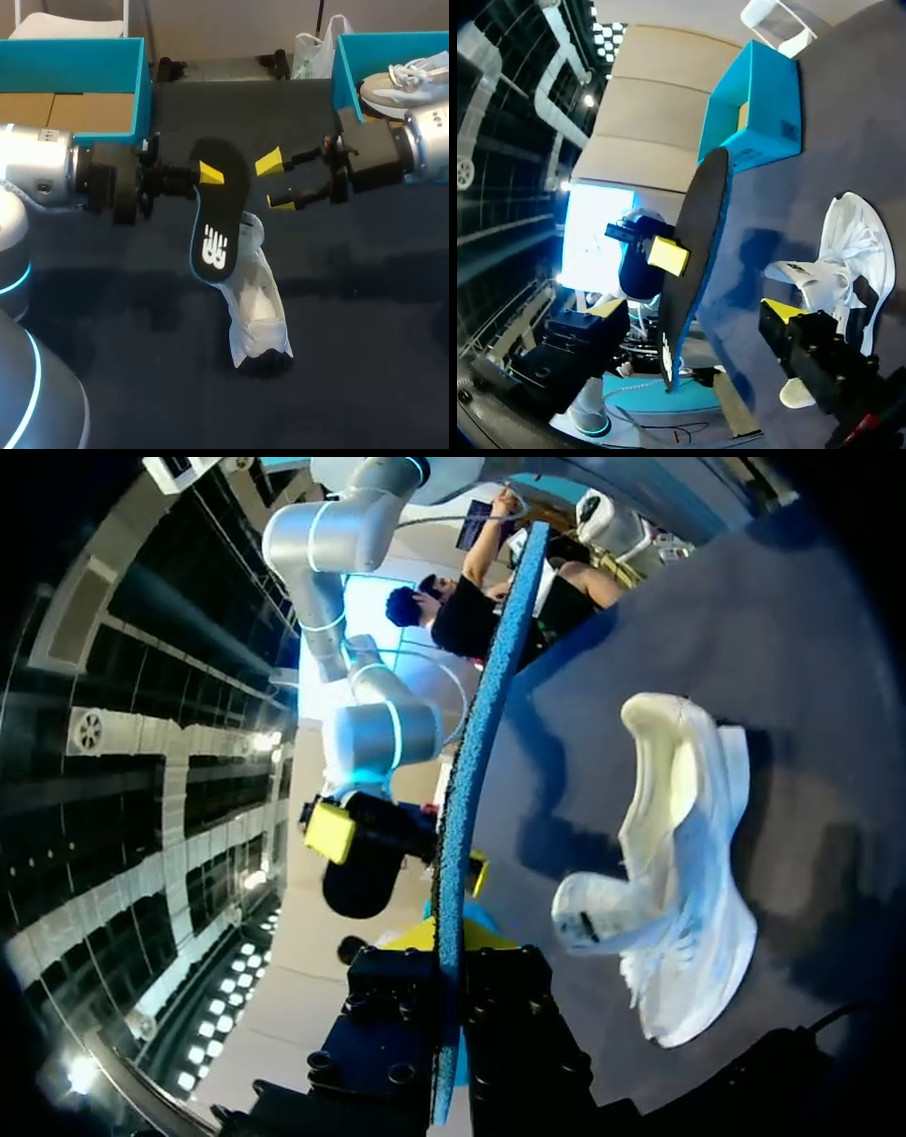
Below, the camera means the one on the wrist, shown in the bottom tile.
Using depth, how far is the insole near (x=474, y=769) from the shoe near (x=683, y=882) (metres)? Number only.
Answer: 0.161
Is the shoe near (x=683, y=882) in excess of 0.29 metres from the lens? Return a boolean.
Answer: false
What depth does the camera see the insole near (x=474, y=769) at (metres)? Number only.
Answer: 0.073
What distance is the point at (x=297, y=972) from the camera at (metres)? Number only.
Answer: 2.013
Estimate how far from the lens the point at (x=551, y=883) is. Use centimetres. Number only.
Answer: 46.0
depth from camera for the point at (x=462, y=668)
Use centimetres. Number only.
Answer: 199.6
